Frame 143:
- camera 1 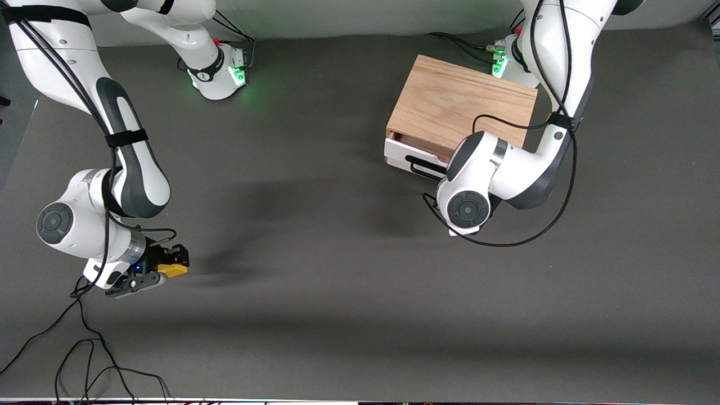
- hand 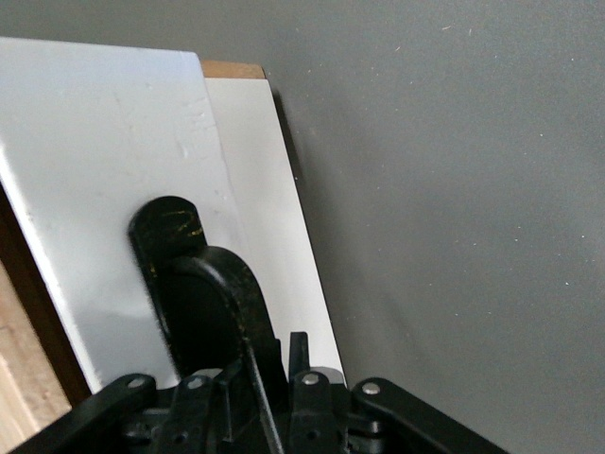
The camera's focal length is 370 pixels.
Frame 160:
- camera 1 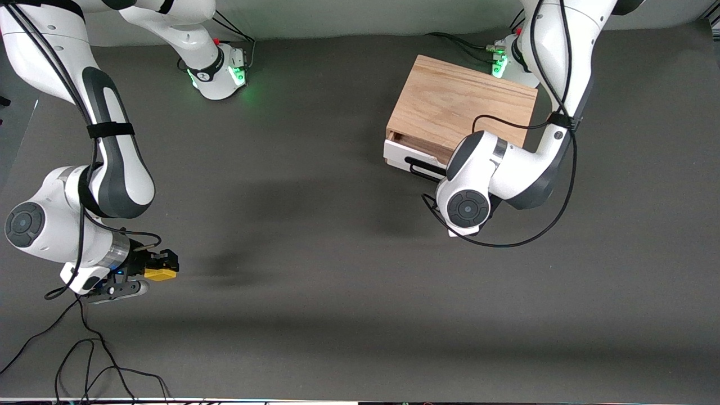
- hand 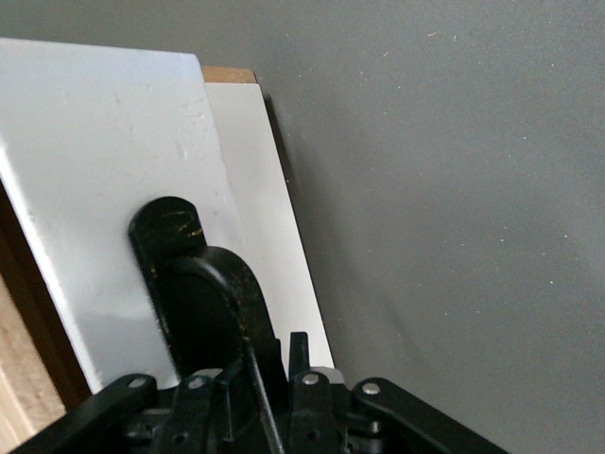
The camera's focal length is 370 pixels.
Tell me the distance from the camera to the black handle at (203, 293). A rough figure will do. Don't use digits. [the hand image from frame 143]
one hundred thirty-five millimetres
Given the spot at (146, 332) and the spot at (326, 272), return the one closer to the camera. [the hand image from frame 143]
the spot at (146, 332)
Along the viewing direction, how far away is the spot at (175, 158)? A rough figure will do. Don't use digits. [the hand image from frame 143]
one hundred fifty-eight millimetres
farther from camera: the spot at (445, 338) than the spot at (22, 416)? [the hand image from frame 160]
yes
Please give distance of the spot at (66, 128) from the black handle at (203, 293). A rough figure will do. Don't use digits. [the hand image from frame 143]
seventy-four millimetres
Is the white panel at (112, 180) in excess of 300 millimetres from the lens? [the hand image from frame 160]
no
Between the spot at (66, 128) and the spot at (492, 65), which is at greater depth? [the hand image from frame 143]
the spot at (492, 65)
